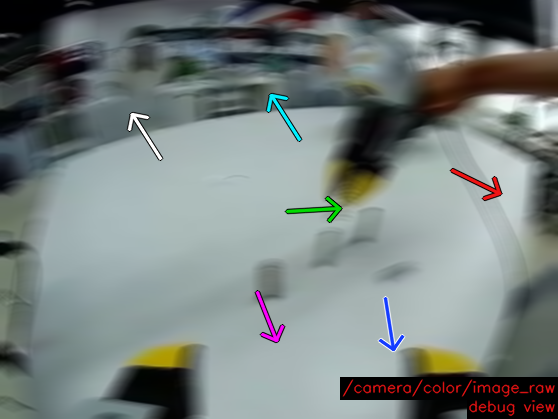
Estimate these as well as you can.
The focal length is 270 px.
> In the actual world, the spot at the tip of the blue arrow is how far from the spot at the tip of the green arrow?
177 millimeters or so.
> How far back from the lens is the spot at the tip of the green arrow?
Maybe 314 millimeters.
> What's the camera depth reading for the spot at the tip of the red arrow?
Approximately 614 millimeters.
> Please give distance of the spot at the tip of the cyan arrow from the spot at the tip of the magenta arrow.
About 3315 millimeters.
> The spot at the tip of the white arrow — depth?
I'd say 1068 millimeters.
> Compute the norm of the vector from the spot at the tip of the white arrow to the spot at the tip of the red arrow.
They're about 1502 millimeters apart.
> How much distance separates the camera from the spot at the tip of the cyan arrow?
That's 3164 millimeters.
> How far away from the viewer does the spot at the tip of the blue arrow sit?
Roughly 240 millimeters.
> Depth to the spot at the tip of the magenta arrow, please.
258 millimeters.
